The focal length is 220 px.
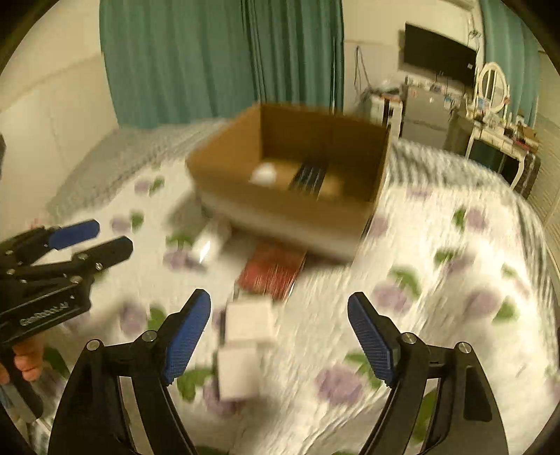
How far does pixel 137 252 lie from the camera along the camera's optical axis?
0.869 feet

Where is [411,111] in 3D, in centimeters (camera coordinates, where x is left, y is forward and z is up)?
(-100.3, 121.1, 93.9)

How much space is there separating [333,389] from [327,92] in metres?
2.220

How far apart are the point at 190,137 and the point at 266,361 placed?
52.8 centimetres

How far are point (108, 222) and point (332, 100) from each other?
2118mm

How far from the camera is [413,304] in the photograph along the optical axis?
193 millimetres

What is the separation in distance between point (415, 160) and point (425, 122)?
1.450m

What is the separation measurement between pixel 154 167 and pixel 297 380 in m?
0.458

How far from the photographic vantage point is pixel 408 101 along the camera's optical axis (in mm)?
1169

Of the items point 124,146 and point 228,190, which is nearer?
point 228,190

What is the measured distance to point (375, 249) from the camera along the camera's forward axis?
0.820 ft

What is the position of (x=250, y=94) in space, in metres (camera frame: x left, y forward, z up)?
(0.291, 1.834, 1.418)

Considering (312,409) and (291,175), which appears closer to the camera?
(312,409)

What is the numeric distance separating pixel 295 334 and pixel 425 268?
0.176 metres

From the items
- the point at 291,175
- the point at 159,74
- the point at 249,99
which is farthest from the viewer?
the point at 249,99

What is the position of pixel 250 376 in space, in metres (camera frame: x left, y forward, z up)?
(0.026, 0.161, -0.126)

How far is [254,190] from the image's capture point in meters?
0.205

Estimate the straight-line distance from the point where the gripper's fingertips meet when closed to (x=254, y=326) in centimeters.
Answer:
8.5

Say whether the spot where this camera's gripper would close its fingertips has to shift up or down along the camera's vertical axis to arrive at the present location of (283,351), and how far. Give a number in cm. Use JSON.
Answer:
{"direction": "down", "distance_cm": 7.6}

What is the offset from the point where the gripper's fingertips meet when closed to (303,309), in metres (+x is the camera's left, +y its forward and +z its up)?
(-0.024, 0.086, -0.041)

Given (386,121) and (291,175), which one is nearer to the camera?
(291,175)

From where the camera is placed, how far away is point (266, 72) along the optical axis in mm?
1714

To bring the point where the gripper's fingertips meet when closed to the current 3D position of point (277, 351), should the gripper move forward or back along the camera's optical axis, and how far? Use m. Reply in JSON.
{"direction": "forward", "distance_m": 0.058}

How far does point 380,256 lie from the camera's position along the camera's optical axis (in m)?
0.241

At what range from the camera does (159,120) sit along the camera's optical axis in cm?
102.1

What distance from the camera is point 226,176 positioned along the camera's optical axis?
0.207m

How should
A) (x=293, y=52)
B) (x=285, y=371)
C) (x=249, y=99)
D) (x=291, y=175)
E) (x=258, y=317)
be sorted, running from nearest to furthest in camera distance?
(x=285, y=371), (x=258, y=317), (x=291, y=175), (x=293, y=52), (x=249, y=99)
